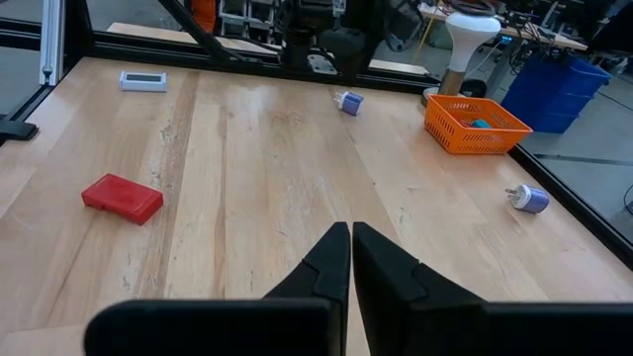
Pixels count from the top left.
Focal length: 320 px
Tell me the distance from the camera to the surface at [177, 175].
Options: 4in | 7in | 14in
14in

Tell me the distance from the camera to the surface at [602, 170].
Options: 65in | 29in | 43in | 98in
98in

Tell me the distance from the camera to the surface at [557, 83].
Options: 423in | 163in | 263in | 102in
102in

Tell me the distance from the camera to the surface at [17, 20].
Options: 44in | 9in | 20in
20in

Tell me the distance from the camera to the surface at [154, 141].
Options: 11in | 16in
16in

